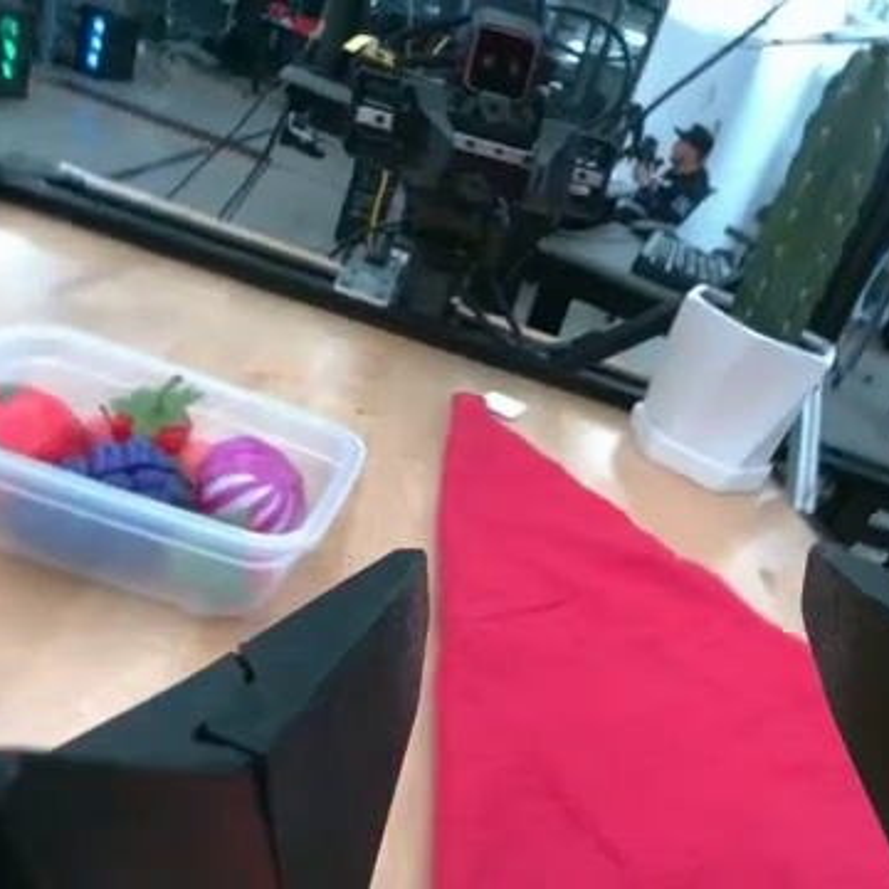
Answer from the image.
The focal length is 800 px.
- the produce at (x=146, y=416) horizontal offset from tool tip (cm; positive means right): -18.9
- gripper approach offset of the produce at (x=146, y=416) (cm): 23.7
